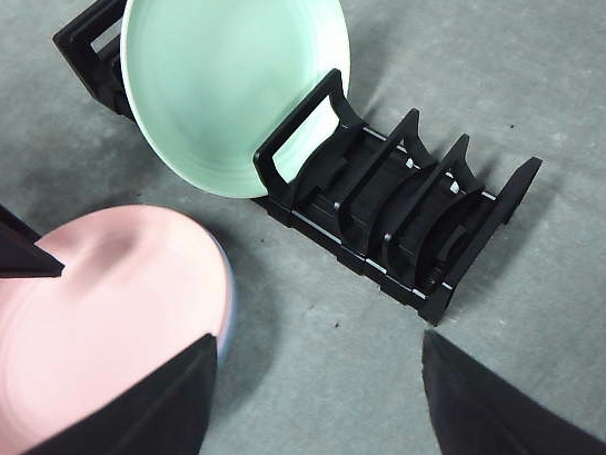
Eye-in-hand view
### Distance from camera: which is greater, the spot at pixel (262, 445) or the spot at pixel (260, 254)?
The spot at pixel (260, 254)

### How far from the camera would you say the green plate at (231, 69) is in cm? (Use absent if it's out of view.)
About 39.9 centimeters

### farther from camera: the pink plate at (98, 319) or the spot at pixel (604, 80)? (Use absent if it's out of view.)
The spot at pixel (604, 80)

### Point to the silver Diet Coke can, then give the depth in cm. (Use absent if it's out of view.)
absent

